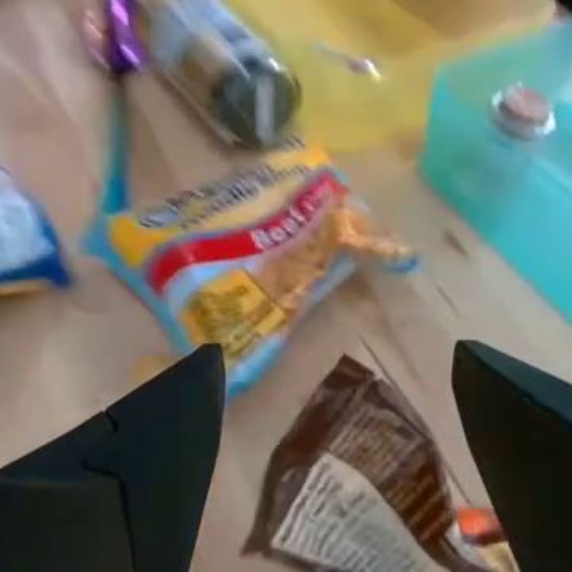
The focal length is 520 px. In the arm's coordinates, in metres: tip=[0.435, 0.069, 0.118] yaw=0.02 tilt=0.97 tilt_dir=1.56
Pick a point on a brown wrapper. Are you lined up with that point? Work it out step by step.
Brown wrapper: pixel (351, 466)
Going straight down, the gripper lands at: (318, 483)
Error right in the picture ≈ 0.012 m
Error up in the picture ≈ 0.006 m
Picture right, in the arm's axes = (cos(yaw), sin(yaw)) = (cos(0.02), sin(0.02)) = (1.000, 0.020)
Picture up, in the arm's axes = (-sin(yaw), cos(yaw)) = (-0.020, 1.000)
Move = error right · picture right + error up · picture up = 0.012 · (1.000, 0.020) + 0.006 · (-0.020, 1.000) = (0.012, 0.006) m
Goal = tip + move = (0.435, 0.069) + (0.012, 0.006) = (0.447, 0.075) m
Length of the move = √(0.012² + 0.006²) = 0.013 m
Lined up (within 0.02 m)? 0.013 < 0.02, so yes
